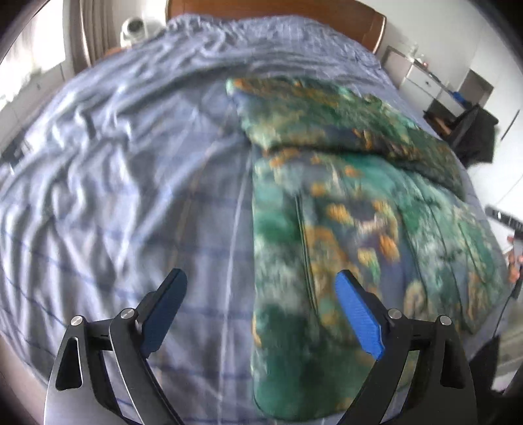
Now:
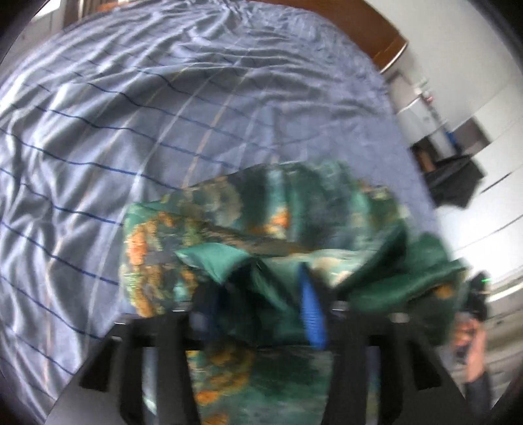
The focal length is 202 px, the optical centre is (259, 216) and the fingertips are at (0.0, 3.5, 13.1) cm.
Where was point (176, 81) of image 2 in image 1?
[205, 73]
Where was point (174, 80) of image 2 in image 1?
[204, 72]
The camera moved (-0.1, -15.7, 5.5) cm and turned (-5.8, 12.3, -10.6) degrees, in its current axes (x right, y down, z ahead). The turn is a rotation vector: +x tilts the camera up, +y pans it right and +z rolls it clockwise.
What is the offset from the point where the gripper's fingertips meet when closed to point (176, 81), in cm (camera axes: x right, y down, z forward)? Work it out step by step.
In image 1: (205, 73)
Lens distortion: too large to triangulate
Depth by eye ≈ 20.5 cm
Right of the camera ≈ -11.0 cm
Down from the camera ≈ -17.6 cm
From the fingertips = (right, down, depth) - fingertips = (-11.0, -17.6, 20.5) - (0.0, 3.5, 13.1) = (-11.0, -21.1, 7.4) cm
Is that point where the fingertips would close? no
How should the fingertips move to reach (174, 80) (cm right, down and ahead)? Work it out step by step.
In image 1: (204, 72)
Lens distortion: too large to triangulate
Depth by eye ≈ 20.4 cm
Right of the camera ≈ -11.2 cm
Down from the camera ≈ -17.9 cm
From the fingertips = (right, down, depth) - fingertips = (-11.2, -17.9, 20.4) - (0.0, 3.5, 13.1) = (-11.2, -21.4, 7.3) cm
Is that point where the fingertips would close? no
